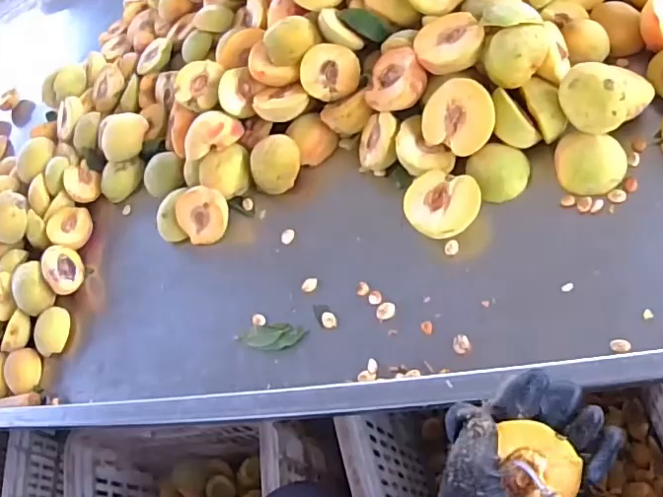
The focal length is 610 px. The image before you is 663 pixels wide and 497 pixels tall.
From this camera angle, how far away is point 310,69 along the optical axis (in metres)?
0.622

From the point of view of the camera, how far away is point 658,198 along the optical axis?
0.481m

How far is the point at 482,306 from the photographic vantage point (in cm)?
50.1

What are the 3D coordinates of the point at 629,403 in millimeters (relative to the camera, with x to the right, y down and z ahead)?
(375, 200, 689)

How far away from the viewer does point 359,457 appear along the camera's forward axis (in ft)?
2.031

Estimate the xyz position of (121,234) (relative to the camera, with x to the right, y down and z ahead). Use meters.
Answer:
(-0.270, -0.022, 0.735)

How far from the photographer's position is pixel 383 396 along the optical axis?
45.0 centimetres

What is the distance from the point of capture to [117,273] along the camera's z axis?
2.344 ft

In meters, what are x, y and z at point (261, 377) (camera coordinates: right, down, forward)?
(-0.068, 0.115, 0.553)

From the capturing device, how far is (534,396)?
0.332 metres

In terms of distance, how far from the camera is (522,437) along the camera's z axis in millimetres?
327

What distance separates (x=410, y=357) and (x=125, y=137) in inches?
18.35

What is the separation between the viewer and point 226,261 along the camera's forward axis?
640 millimetres
